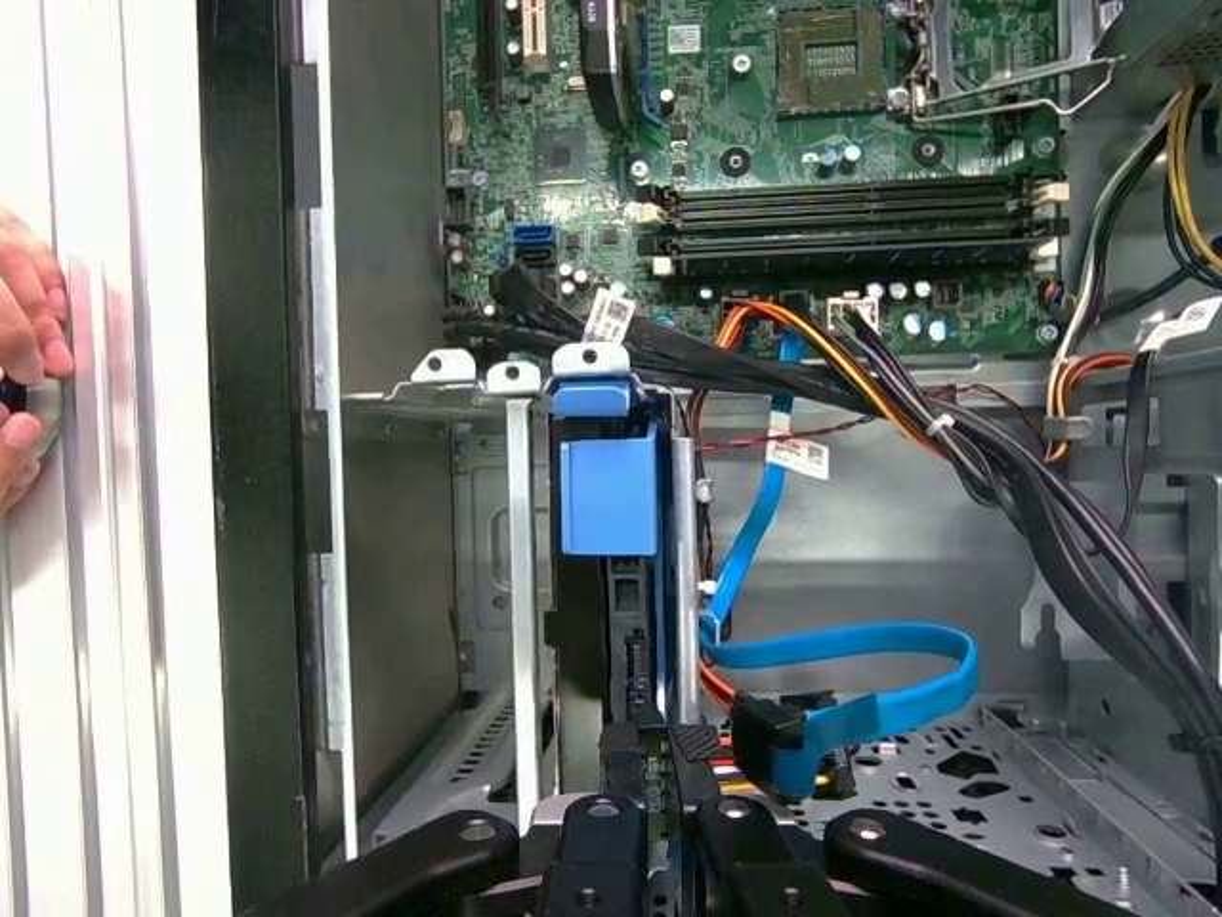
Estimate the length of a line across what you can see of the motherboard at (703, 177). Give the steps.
True size ≈ 23.9 cm
Edge pixels: (449, 177), (1058, 177)
Apparent size = 1058 - 449 = 609 px
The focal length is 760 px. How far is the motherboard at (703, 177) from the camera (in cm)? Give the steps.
Distance = focal length * true size / apparent size = 760 * 23.9 / 609 = 29.8 cm
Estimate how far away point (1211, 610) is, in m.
0.273
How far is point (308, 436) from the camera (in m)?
0.167
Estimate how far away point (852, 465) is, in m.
0.322
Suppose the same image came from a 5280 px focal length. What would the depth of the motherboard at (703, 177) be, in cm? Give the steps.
Distance = focal length * true size / apparent size = 5280 * 23.9 / 609 = 207.2 cm
